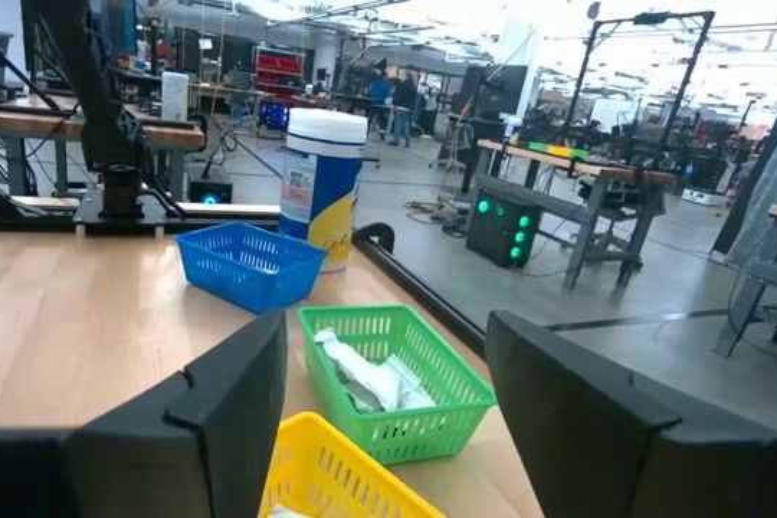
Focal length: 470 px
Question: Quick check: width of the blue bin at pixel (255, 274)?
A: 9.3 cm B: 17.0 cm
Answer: B

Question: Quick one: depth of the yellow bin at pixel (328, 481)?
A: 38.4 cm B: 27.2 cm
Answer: B

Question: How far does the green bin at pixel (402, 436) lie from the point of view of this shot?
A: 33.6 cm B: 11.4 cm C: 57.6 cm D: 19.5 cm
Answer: A

